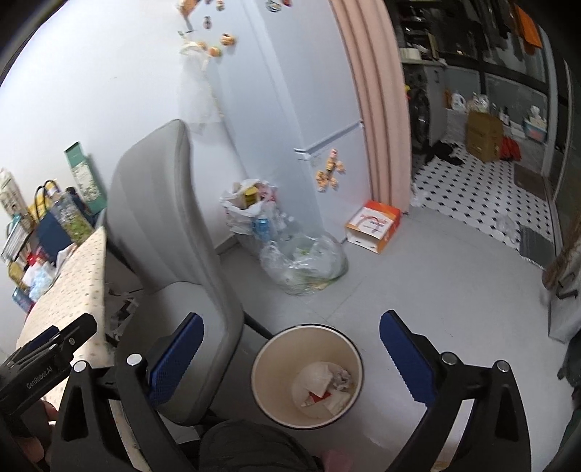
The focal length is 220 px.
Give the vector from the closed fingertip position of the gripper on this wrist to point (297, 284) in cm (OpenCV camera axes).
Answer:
(3.4, 12.5, 87.7)

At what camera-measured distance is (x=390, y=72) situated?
2.173 feet

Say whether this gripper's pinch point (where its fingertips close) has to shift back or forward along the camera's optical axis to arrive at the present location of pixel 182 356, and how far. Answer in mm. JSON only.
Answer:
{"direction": "back", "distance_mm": 49}

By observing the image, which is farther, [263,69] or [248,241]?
[248,241]

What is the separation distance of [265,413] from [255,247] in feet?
3.000

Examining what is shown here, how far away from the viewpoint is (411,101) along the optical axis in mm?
1135

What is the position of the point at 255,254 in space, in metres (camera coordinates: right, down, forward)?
(-0.199, 0.031, 1.268)

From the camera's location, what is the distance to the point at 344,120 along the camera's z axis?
0.869 metres

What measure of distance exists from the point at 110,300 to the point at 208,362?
957 millimetres

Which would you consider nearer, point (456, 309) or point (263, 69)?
point (263, 69)

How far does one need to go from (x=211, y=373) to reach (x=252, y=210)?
74.5 cm

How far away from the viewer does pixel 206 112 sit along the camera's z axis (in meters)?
0.923

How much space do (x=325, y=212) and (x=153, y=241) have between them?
28.73 inches

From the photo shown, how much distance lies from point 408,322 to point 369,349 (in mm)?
202

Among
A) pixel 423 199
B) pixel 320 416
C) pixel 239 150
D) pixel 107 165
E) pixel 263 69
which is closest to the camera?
pixel 320 416

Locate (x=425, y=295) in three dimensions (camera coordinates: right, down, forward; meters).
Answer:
(0.606, 0.207, 0.854)

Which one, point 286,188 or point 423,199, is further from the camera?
point 423,199

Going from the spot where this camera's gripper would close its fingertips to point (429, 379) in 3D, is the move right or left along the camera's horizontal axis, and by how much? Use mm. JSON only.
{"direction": "right", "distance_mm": 48}

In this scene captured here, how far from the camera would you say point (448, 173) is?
142.5cm

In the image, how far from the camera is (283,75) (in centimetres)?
58.6

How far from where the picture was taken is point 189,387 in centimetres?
41.9

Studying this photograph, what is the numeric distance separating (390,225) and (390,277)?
279 millimetres

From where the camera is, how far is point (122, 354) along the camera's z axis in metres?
0.512

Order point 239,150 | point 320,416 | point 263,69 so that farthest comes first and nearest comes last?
point 239,150
point 263,69
point 320,416

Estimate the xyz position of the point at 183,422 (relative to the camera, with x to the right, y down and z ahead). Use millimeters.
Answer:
(-247, 403, 357)

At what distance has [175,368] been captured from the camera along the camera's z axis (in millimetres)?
72

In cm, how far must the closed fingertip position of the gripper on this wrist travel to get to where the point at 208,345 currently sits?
46.2
